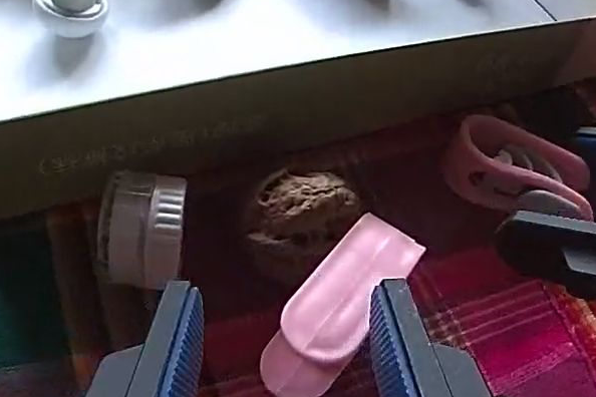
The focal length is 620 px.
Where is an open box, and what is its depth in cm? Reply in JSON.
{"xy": [285, 131], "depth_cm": 17.2}
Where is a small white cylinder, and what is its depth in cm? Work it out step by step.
Pixel: (143, 227)
Edge pixels: (136, 288), (144, 173)
Apparent size = √((144 − 136)² + (288 − 173)²) = 115 px
Real size ≈ 2.6 cm
Distance = focal length × real size / apparent size = 620 × 2.6 / 115 = 14.0 cm
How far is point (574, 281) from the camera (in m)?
0.136
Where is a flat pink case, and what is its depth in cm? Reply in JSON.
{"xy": [344, 305], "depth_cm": 12.9}
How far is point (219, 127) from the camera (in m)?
0.158
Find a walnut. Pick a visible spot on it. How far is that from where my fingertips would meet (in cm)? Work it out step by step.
Where the fingertips would meet: at (283, 302), depth ≈ 13.1 cm
Walnut: at (301, 208), depth ≈ 14.0 cm
Forward = object depth − fingertip depth = 14.0 − 13.1 = 0.9 cm
Right of the fingertips ≈ 0.4 cm
Down from the fingertips ≈ -2.0 cm
Distance = √(forward² + right² + down²) = √(0.9² + 0.4² + (-2.0)²) = 2.2 cm
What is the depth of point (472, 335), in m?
0.154
